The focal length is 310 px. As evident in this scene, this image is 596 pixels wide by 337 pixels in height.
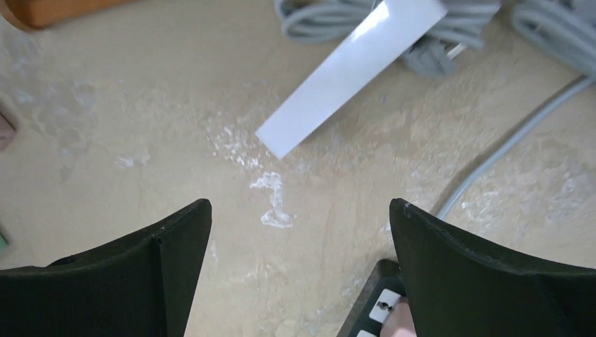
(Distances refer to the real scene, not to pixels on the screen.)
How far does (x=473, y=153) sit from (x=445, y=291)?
0.707 ft

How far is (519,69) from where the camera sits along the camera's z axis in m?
0.251

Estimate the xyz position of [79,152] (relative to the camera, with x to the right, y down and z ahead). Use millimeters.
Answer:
(-244, -24, 329)

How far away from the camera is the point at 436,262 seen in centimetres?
9.8

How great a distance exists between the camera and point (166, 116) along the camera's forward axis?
0.306 metres

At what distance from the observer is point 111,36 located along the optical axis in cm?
29.8

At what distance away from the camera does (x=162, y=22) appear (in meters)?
0.287

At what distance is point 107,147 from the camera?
1.060 ft

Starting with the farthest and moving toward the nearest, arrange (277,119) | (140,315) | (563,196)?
(563,196)
(277,119)
(140,315)

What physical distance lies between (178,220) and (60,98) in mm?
313

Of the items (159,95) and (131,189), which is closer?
(159,95)

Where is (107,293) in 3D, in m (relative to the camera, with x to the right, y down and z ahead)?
(-0.046, 0.028, 0.070)

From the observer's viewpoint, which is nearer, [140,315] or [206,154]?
[140,315]

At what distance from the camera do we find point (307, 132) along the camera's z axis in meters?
0.233

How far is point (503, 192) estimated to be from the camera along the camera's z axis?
0.272 metres

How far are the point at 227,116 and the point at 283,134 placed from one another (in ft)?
0.279

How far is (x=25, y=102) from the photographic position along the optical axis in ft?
1.072

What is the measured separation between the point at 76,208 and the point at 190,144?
0.165m

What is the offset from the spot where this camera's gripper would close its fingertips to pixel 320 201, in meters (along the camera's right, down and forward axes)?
(0.018, 0.013, 0.151)

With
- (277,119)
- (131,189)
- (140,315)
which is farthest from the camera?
(131,189)

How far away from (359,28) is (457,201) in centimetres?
18.2

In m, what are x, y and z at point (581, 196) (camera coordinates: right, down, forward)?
(0.242, 0.020, 0.263)

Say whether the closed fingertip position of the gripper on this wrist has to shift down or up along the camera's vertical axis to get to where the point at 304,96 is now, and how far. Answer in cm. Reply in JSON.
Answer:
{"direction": "up", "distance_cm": 7.1}

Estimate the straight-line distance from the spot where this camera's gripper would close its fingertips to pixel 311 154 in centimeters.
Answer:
14.6

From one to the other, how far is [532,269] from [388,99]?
0.225 metres

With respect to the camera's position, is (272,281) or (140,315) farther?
(272,281)

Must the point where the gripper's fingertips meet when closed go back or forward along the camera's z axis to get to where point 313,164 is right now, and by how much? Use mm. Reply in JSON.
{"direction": "forward", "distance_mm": 144}
